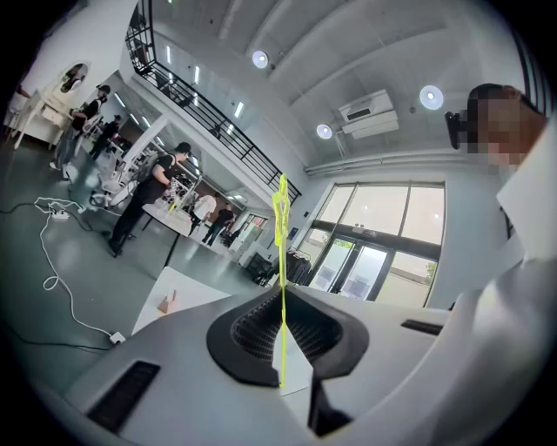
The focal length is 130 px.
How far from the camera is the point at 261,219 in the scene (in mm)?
6644

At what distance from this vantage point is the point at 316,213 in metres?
4.36

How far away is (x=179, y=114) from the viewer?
250.7 centimetres

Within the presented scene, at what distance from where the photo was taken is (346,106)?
2.68 meters

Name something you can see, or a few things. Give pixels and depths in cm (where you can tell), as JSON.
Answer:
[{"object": "box", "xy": [167, 303], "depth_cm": 36.3}, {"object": "stick", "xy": [282, 262]}]

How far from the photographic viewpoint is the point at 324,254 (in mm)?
3392

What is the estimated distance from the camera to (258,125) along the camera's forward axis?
13.964 ft

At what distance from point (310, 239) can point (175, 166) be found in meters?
3.79

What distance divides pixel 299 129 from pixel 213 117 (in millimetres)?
3315

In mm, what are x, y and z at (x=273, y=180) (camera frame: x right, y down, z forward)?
(-229, -1500, 4736)

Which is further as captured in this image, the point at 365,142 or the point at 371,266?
the point at 365,142

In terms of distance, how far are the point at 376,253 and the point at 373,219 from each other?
3.199 ft

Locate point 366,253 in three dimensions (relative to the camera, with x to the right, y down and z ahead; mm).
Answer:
(1992, 729, 2664)

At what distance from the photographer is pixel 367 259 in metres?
2.57

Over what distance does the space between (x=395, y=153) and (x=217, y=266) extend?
549.0 cm

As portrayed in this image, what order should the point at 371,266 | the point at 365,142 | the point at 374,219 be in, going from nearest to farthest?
the point at 371,266 → the point at 374,219 → the point at 365,142

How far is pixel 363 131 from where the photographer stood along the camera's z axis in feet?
9.88

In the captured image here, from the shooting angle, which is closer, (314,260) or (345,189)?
(314,260)
